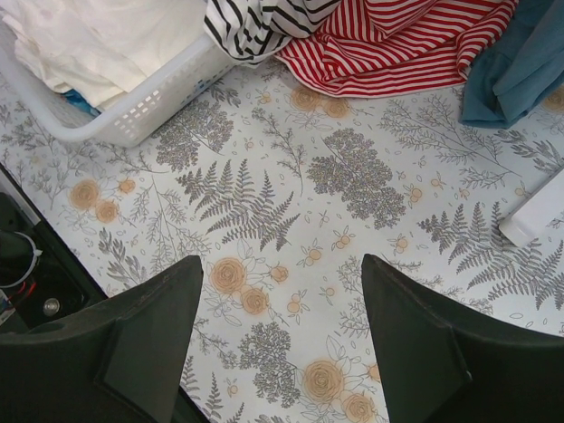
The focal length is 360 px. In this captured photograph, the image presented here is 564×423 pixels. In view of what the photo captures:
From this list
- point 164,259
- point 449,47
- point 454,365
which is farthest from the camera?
point 449,47

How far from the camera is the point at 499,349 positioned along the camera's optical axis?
5.4 cm

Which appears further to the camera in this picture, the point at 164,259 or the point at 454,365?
the point at 164,259

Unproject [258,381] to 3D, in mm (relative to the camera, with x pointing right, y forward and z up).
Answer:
(-24, 357, -173)

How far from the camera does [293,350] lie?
36.2 cm

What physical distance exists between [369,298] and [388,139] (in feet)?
1.048

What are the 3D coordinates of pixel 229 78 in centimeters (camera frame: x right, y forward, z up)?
(-6.9, 47.0, 17.5)

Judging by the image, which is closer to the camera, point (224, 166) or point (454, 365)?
point (454, 365)

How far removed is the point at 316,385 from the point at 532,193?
307mm

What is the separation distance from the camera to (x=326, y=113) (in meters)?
0.438

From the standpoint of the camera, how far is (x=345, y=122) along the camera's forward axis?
1.413 feet

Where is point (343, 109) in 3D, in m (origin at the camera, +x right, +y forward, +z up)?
(0.075, 0.436, 0.125)

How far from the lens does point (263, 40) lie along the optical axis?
396 mm

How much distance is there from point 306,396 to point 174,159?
1.016ft

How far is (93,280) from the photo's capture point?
0.415 m

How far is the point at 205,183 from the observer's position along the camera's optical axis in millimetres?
430

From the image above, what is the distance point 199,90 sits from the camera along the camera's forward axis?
1.476 feet

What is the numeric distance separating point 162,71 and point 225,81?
0.417ft

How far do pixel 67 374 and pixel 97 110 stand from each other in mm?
448

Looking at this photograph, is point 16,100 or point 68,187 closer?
point 68,187

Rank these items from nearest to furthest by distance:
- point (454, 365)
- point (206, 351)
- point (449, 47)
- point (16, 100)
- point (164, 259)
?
point (454, 365) < point (206, 351) < point (164, 259) < point (449, 47) < point (16, 100)

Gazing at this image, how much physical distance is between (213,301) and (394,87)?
32.9cm

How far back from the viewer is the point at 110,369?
7.3cm
